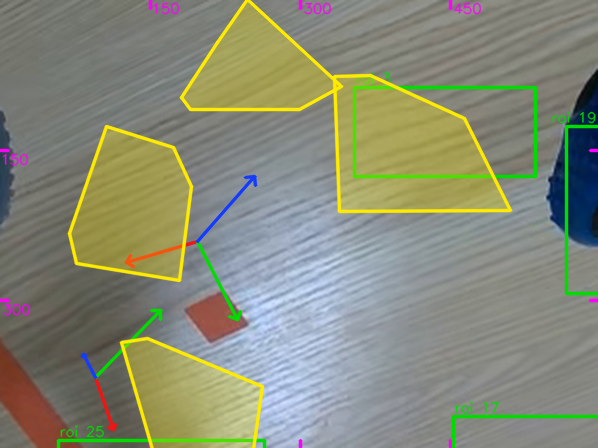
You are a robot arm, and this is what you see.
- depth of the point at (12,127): 12 inches
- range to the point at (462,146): 11 inches
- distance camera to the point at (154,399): 13 inches
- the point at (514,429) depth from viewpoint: 13 inches
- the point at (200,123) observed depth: 11 inches
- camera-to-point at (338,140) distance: 11 inches
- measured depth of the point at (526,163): 11 inches
